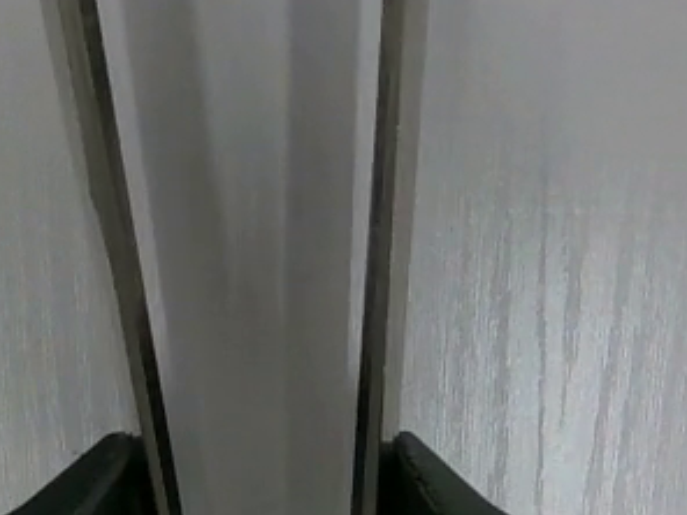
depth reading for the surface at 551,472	156 millimetres
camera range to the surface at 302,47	142 millimetres
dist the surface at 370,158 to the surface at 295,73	18 millimetres
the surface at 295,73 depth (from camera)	142 millimetres
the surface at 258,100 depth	142 millimetres
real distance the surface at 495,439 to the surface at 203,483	50 millimetres
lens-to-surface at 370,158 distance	145 millimetres
